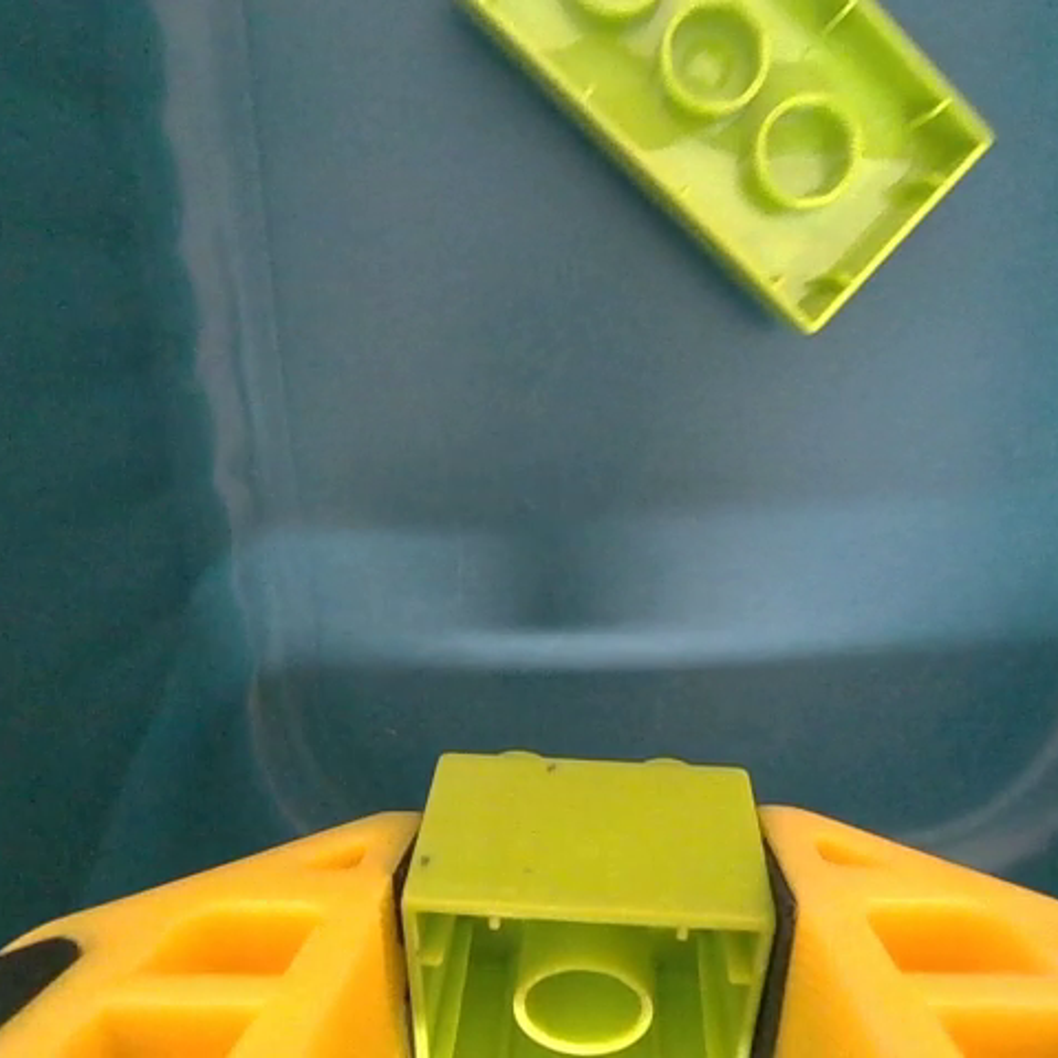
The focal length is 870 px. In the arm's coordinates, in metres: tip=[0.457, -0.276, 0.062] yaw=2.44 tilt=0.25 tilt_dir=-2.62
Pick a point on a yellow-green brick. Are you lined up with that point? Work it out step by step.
Yellow-green brick: at (580, 849)
Spot straight below the gripper: (584, 851)
Gap right in the picture ≈ -0.001 m
Gap up in the picture ≈ 0.009 m
Picture right, in the arm's axes = (cos(yaw), sin(yaw)) = (cos(2.44), sin(2.44)) = (-0.764, 0.645)
Picture up, in the arm's axes = (-sin(yaw), cos(yaw)) = (-0.645, -0.764)
Move = gap right × picture right + gap up × picture up = -0.001 × (-0.764, 0.645) + 0.009 × (-0.645, -0.764) = (-0.005, -0.008) m
Goal = tip + move = (0.457, -0.276) + (-0.005, -0.008) = (0.452, -0.284) m
Distance to move = √((-0.005)² + (-0.008)²) = 0.009 m
Lined up (within 0.02 m)? 0.009 < 0.02, so yes
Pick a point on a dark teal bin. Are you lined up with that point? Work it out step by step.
Dark teal bin: at (430, 508)
Spot straight below the gripper: (584, 851)
Gap right in the picture ≈ -0.019 m
Gap up in the picture ≈ 0.030 m
Picture right, in the arm's axes = (cos(yaw), sin(yaw)) = (cos(2.44), sin(2.44)) = (-0.764, 0.645)
Picture up, in the arm's axes = (-sin(yaw), cos(yaw)) = (-0.645, -0.764)
Move = gap right × picture right + gap up × picture up = -0.019 × (-0.764, 0.645) + 0.030 × (-0.645, -0.764) = (-0.005, -0.035) m
Goal = tip + move = (0.457, -0.276) + (-0.005, -0.035) = (0.452, -0.311) m
Distance to move = √((-0.005)² + (-0.035)²) = 0.035 m
Lined up (within 0.02 m)? 0.035 ≥ 0.02, so no
